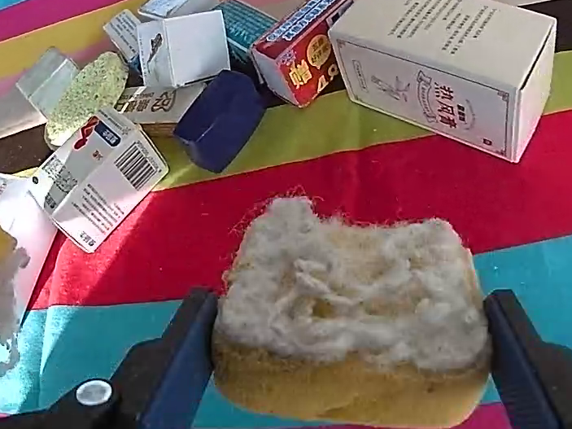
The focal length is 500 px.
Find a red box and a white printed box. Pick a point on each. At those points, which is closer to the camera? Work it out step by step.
Red box: pixel (300, 49), depth ≈ 25.1 cm
White printed box: pixel (443, 63), depth ≈ 20.3 cm
Comparison: 20.3 < 25.1
Answer: white printed box
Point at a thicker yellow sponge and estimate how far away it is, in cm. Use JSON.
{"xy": [345, 365], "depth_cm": 9.8}
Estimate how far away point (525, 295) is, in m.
0.19
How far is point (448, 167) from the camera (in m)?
0.23
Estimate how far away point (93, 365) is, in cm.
21.0
